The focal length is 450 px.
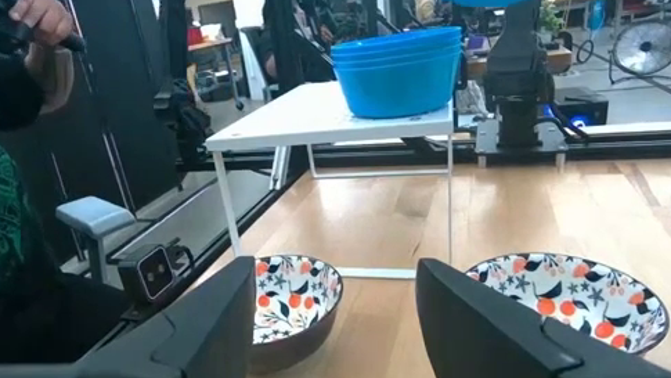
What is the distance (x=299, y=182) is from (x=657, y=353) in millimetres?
562

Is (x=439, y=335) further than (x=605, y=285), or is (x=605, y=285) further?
(x=605, y=285)

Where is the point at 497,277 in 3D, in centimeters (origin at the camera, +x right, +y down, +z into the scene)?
(12.3, 6.8, 35.0)

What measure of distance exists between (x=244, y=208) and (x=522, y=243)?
0.40 metres

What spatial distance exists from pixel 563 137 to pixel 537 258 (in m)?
0.44

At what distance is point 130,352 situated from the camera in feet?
0.19

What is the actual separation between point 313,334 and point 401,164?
0.54 metres

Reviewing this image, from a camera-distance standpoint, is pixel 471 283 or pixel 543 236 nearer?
pixel 471 283

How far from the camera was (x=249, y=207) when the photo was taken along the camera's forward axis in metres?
0.70

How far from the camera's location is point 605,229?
0.51m

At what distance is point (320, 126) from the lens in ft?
1.41

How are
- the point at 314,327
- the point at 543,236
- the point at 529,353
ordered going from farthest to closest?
1. the point at 543,236
2. the point at 314,327
3. the point at 529,353

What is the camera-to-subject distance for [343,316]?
40.7cm

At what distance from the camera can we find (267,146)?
429mm

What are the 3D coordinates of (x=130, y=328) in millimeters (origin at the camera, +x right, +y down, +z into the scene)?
(-200, 136, 412)

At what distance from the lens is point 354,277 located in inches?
18.52

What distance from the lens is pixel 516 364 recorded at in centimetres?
6.9

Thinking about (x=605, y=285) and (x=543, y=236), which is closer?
(x=605, y=285)

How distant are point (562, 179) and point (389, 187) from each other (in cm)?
24.0

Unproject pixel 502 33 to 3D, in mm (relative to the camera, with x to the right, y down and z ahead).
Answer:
(238, -222, 675)

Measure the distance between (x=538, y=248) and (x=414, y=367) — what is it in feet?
0.77

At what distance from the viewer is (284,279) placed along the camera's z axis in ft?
1.31

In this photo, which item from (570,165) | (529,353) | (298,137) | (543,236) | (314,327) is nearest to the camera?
(529,353)
